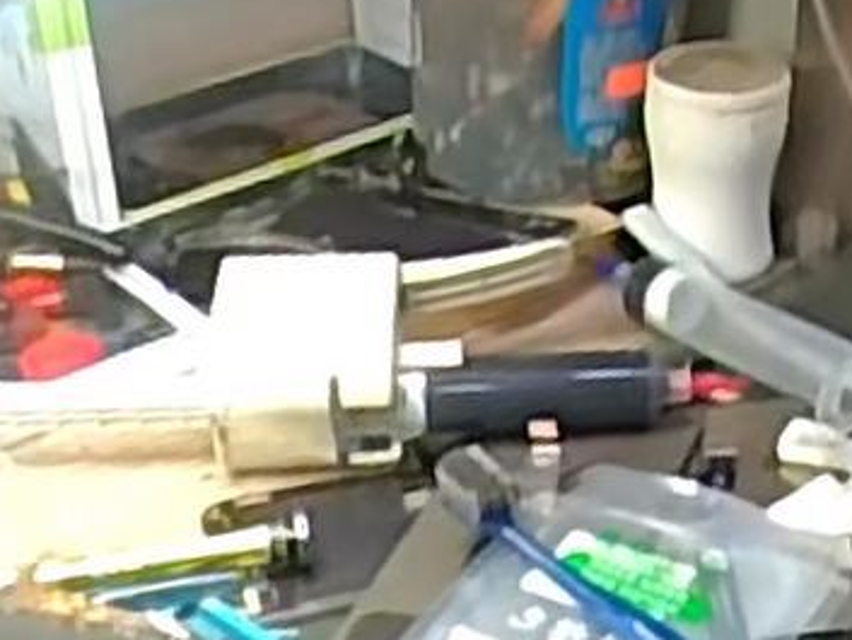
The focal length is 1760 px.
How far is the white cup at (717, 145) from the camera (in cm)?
68.4
